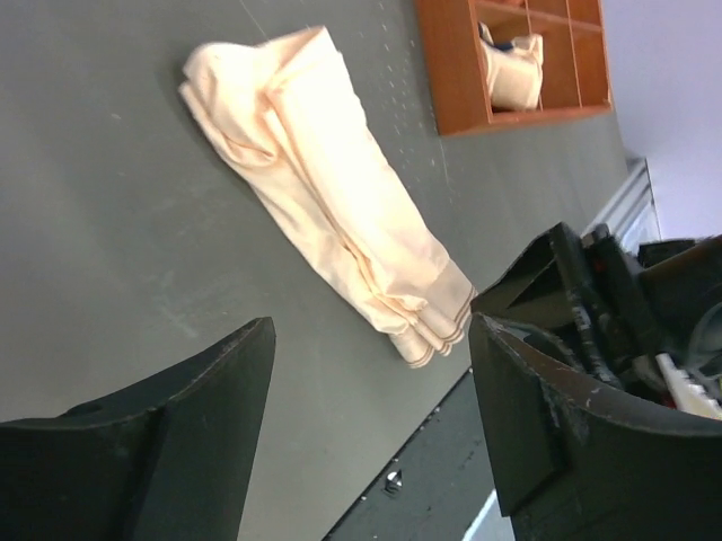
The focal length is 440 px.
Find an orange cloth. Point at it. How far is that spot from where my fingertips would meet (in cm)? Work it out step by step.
Where the fingertips would meet: at (369, 328), depth ≈ 14.9 cm
Orange cloth: at (276, 106), depth ≈ 24.6 cm
Ahead = object depth − fingertip depth = 24.6 − 14.9 = 9.7 cm
Right of the fingertips ≈ -5.1 cm
Down from the fingertips ≈ -11.1 cm
Distance = √(ahead² + right² + down²) = √(9.7² + (-5.1)² + (-11.1)²) = 15.6 cm
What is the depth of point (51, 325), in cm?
19.3
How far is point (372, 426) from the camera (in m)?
0.319
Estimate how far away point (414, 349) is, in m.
0.321
